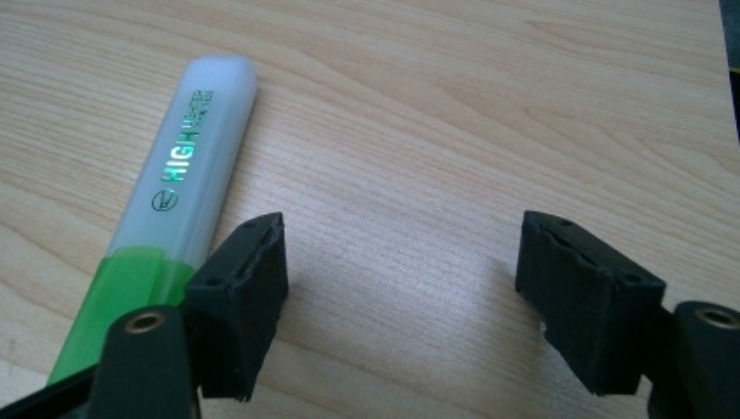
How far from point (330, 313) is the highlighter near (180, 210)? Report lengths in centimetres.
distance from the highlighter near (180, 210) to point (330, 313) is roughly 5.0 centimetres
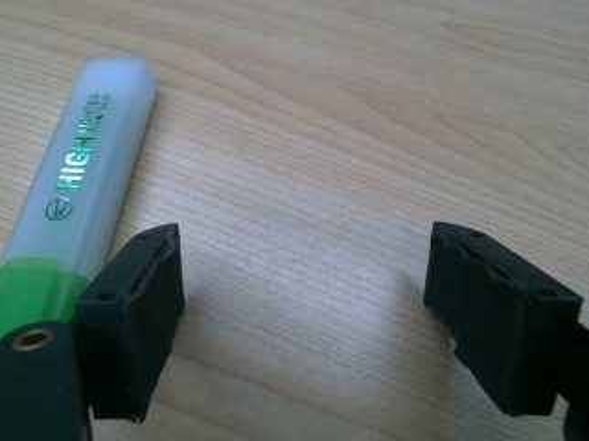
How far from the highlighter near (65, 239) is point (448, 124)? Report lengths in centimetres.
distance from point (448, 124) to the highlighter near (65, 239) is roughly 12.6 centimetres
